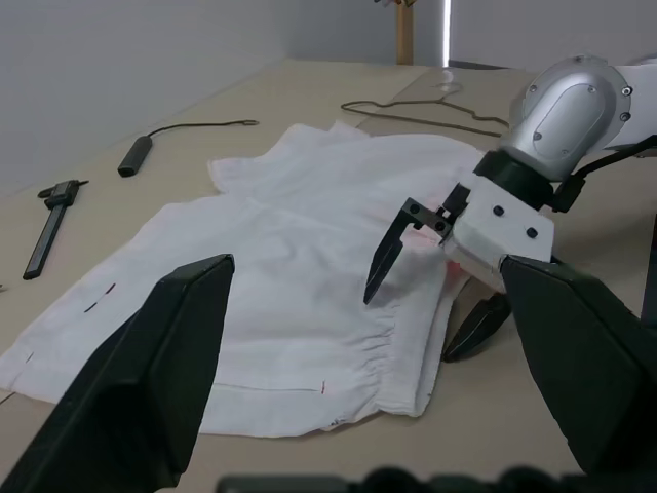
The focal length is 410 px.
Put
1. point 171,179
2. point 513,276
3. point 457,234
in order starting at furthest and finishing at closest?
point 171,179 > point 457,234 > point 513,276

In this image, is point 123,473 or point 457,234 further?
point 457,234

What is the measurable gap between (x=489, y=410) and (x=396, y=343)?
0.074 metres

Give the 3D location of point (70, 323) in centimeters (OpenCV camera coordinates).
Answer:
(-23.5, 7.1, 36.8)

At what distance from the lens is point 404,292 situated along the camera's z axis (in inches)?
12.79

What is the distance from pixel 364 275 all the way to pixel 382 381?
101 mm

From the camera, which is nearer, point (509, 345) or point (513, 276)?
point (513, 276)

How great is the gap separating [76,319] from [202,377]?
1.174 ft

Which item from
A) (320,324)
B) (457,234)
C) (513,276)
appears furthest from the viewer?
(320,324)

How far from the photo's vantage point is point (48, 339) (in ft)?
1.166

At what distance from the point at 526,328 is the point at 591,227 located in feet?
1.077

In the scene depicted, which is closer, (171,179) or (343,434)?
(343,434)

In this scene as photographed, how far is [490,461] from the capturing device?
0.735ft

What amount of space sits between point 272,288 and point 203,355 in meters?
0.270

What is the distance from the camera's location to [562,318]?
0.077 metres

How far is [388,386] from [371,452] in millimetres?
44

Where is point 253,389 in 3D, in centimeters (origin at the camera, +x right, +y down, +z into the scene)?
(-5.0, 10.0, 28.0)

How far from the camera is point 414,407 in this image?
0.252 metres

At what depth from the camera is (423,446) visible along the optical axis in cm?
23.6

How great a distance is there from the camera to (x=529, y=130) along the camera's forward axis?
0.247 meters

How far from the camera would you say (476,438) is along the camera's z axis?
0.235 metres

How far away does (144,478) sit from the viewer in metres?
0.067

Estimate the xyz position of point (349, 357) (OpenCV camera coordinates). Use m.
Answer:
(0.018, 0.079, 0.285)
